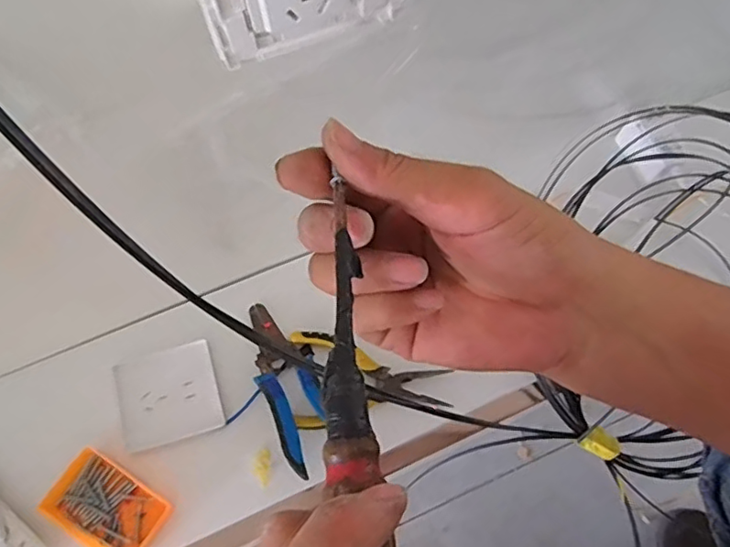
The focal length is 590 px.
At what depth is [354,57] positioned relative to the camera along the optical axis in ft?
1.22

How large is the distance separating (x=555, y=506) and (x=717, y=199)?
1.242 ft

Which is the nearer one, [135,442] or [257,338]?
[257,338]

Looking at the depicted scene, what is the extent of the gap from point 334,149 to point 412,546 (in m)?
0.56

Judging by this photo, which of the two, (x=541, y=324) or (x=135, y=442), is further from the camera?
(x=135, y=442)

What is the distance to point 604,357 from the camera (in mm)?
250

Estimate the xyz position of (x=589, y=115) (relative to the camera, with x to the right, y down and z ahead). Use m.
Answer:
(0.229, -0.160, 0.615)

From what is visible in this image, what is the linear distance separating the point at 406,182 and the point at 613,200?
0.45 metres

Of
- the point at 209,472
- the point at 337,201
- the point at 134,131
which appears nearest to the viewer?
the point at 337,201

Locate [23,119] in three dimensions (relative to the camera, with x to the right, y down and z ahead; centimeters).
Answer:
(-16.6, -7.4, 28.5)

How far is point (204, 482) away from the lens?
50.2cm

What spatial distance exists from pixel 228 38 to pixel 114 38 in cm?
6.6

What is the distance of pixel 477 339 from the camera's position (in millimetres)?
247

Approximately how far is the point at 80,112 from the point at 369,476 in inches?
9.61

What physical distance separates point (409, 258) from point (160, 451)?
377 millimetres

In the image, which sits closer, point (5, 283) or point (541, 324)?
point (541, 324)

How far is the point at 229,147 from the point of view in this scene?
0.39 metres

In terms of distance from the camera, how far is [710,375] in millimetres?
254

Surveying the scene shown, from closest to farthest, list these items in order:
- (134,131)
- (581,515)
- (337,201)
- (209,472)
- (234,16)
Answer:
(337,201), (234,16), (134,131), (209,472), (581,515)

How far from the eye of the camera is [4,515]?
0.46 m

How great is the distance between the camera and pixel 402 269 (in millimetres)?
235

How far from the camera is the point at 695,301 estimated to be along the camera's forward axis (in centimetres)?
25.4

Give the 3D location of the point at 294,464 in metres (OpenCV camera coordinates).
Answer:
(-0.060, 0.162, 0.487)
